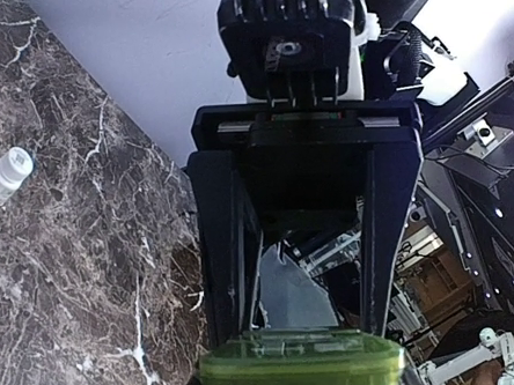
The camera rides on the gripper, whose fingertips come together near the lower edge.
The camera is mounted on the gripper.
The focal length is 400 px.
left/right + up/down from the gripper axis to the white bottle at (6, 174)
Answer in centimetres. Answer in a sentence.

It's 22.6 centimetres left and 2.3 centimetres down in the gripper's frame.

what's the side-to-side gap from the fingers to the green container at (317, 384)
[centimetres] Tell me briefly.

0.2 centimetres right.

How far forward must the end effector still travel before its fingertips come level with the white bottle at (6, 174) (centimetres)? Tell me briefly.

Something like 16.4 centimetres.

